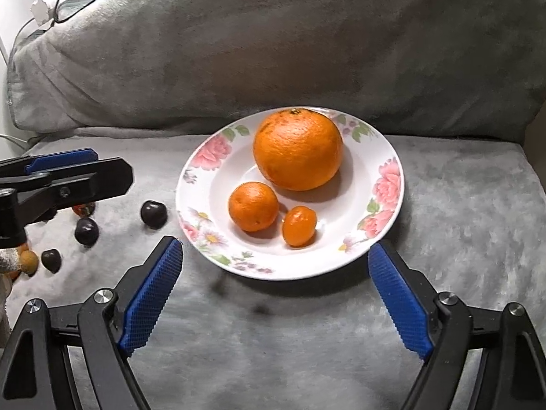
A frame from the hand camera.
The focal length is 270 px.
Input: How far does the grey plush cushion near column 416, row 40 sit from the grey blanket near column 245, row 368?
Output: Around 28.1 cm.
Input: How far does the small orange fruit near column 253, row 203 sit from the large orange near column 297, row 148?
Output: Around 5.0 cm.
Input: Estimate depth: the large orange near column 297, row 148.
Output: The large orange near column 297, row 148 sits about 19.2 cm away.
Input: How wide does the large orange near column 297, row 148 measure?
Output: Just about 6.9 cm.
Input: Any idea how wide the small orange fruit near column 253, row 203 is?
Output: I'd put it at 3.6 cm.
Input: what is distance of the small orange fruit near column 253, row 203 to the camera
Output: It's roughly 18.7 cm from the lens.
